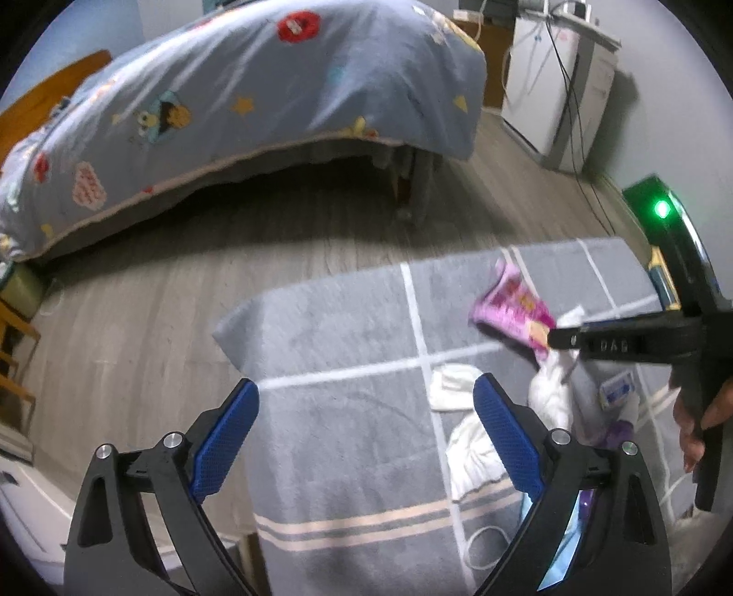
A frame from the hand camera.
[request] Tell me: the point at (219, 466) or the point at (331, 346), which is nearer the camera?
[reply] The point at (219, 466)
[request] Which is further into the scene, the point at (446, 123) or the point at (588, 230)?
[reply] The point at (588, 230)
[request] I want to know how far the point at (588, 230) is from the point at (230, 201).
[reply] 1078 mm
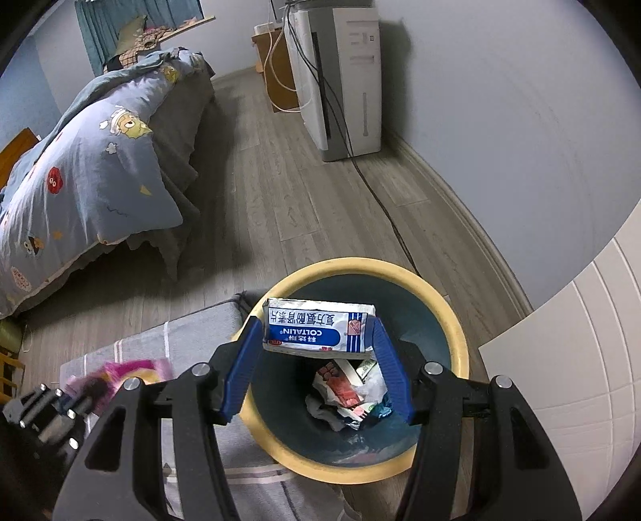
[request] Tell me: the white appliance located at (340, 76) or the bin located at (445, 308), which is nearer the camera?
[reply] The bin
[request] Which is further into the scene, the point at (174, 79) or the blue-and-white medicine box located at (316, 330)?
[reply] The point at (174, 79)
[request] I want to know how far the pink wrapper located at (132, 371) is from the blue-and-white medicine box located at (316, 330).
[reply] 361 mm
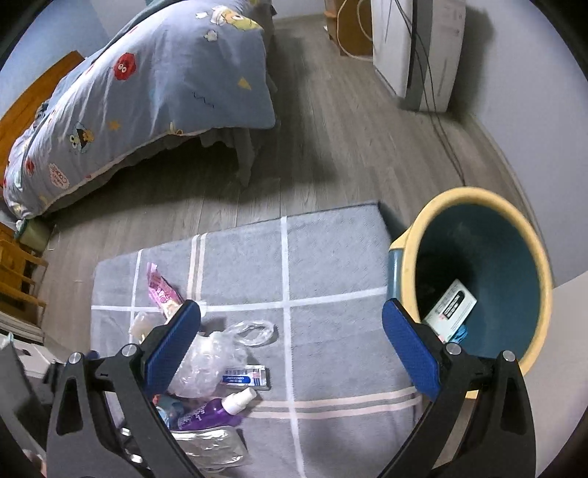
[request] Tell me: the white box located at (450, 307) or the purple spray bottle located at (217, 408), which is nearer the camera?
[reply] The purple spray bottle
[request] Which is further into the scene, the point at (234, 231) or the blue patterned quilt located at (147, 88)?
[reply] The blue patterned quilt located at (147, 88)
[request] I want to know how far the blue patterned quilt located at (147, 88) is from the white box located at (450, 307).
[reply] 812 mm
